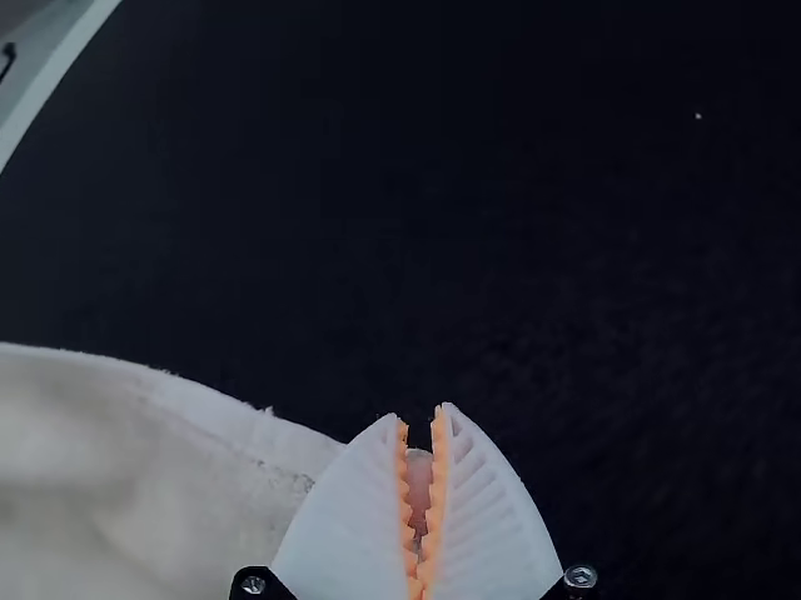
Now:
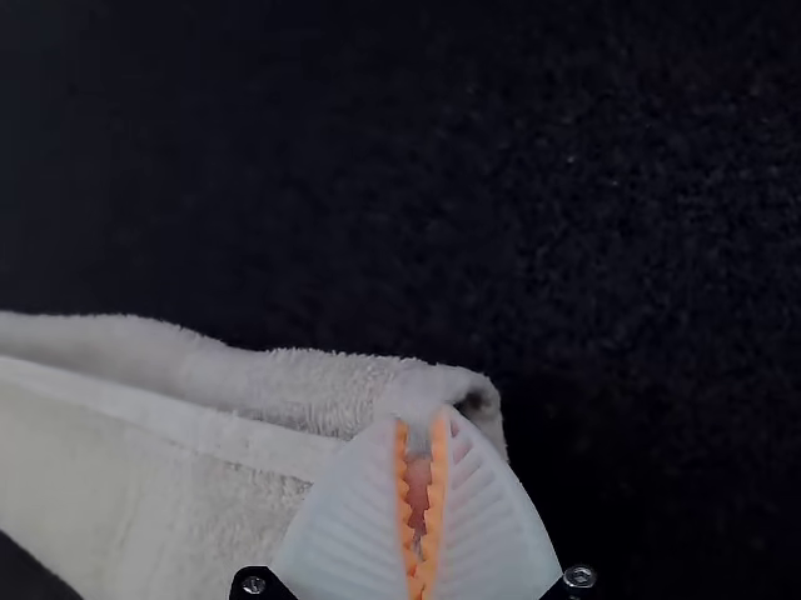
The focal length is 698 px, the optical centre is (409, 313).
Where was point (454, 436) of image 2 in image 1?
moved
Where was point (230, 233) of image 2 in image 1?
out of view
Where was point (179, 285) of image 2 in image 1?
out of view
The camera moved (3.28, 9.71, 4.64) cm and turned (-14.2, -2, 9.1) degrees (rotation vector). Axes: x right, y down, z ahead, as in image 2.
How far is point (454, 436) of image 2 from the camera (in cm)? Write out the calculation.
Match in image 1: it moved, so can't triangulate
Depth ≈ 9.1 cm
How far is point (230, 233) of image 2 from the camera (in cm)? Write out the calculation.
Match in image 1: out of view, so can't triangulate
Depth ≈ 21.0 cm
